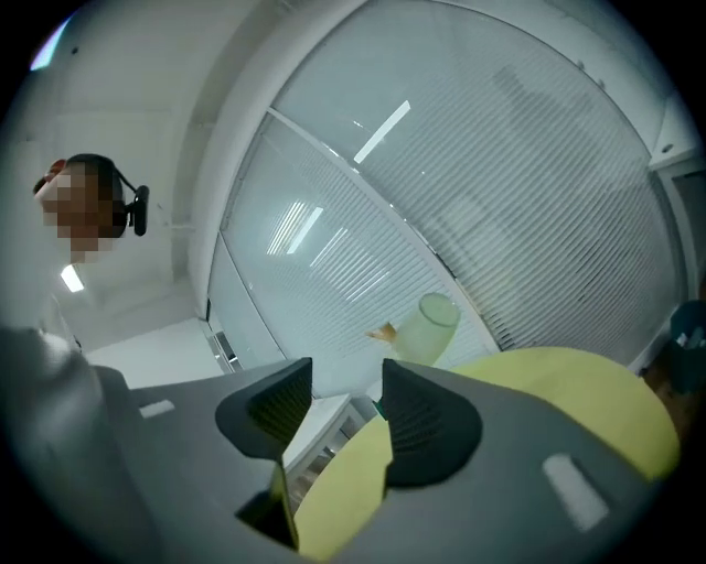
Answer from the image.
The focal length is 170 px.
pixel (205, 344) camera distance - 189.7 cm.
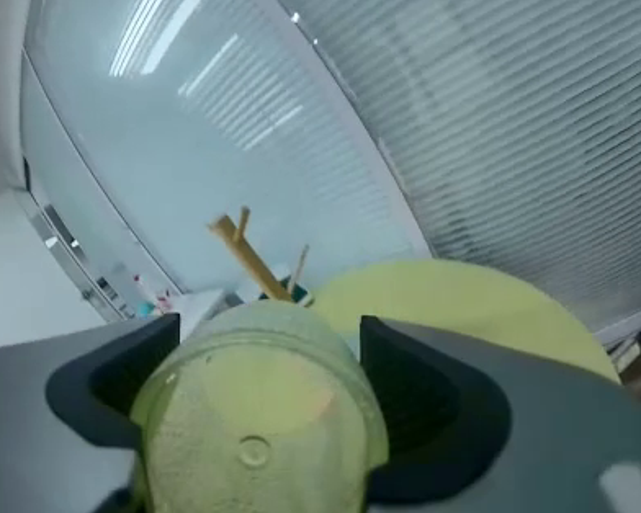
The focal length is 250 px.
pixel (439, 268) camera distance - 50.9 cm.
